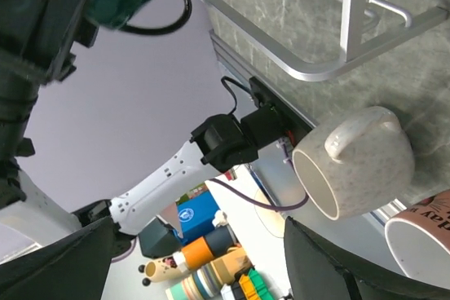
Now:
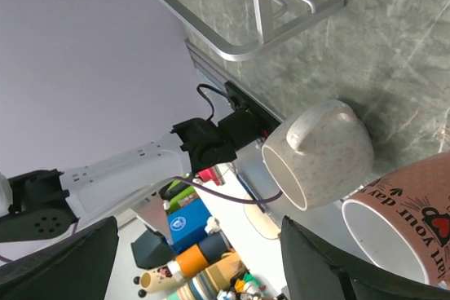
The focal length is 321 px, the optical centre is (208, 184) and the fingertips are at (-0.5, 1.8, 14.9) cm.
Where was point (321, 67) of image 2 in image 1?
[363, 69]
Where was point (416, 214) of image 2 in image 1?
out of view
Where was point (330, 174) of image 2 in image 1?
[368, 185]
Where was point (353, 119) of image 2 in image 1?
[397, 128]
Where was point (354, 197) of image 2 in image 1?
[403, 216]
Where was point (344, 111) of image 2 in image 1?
[390, 119]
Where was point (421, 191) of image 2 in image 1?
out of view
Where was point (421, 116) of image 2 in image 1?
out of view
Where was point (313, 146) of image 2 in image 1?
[352, 154]
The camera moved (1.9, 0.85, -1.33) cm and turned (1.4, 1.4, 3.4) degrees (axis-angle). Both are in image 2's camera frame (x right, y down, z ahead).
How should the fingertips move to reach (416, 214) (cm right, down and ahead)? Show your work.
In image 1: out of view, so can't triangulate
Estimated depth ≈ 17.3 cm
Right of the camera ≈ 11.4 cm
Down from the camera ≈ 1.7 cm
Offset = (right, down, depth) - fingertips = (11.4, 1.7, 17.3) - (-0.5, 1.8, 14.9) = (11.9, -0.1, 2.4) cm
If I closed now, would that point be between the fingertips? no
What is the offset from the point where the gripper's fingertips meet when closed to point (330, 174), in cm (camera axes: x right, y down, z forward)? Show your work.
In image 1: (368, 185)
Lens distortion: small
With the camera's turn undone = (368, 185) rotated by (-1.4, -1.4, -3.4) degrees = (358, 184)
Parallax in x = 358 - 330 = 28 px
Pixels from centre = 358 - 208 = 150 px
Depth = (focal length * move right - pixels from centre * move ahead) / parallax = (321 * 1.9 - 150 * (-1.33)) / 28 = (609.9 - (-199.5)) / 28 = 809.4 / 28 = 28.9 cm
Right of the camera = (x - centre x) * depth / focal length = (330 - 208) * 28.9 / 321 = 11.0 cm
Down from the camera = (y - centre y) * depth / focal length = (174 - 184) * 28.9 / 321 = -0.9 cm
Offset = (right, down, depth) - fingertips = (11.0, -0.9, 28.9) - (-0.5, 1.8, 14.9) = (11.5, -2.7, 14.0) cm
If I closed now, would that point be between the fingertips? no
